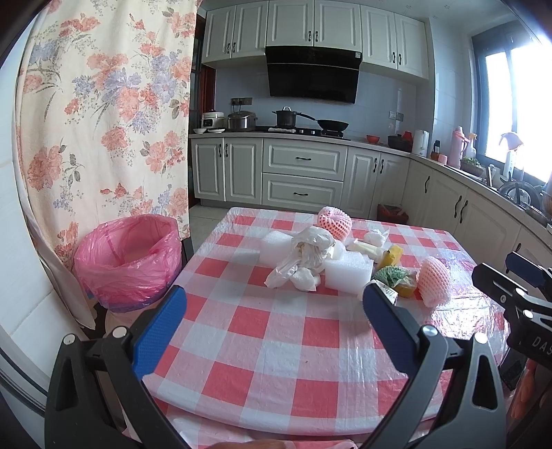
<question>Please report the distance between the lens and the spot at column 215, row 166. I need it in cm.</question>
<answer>About 199.2cm from the camera.</answer>
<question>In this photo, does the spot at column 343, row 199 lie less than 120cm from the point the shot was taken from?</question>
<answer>Nope</answer>
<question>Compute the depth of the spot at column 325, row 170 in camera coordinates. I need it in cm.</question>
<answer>Depth: 178.2cm.</answer>
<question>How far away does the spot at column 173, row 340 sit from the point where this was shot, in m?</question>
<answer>About 0.265m from the camera.</answer>
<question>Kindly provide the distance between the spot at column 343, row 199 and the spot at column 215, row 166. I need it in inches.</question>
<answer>roughly 49.8in</answer>
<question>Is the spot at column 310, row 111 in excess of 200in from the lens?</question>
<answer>Nope</answer>
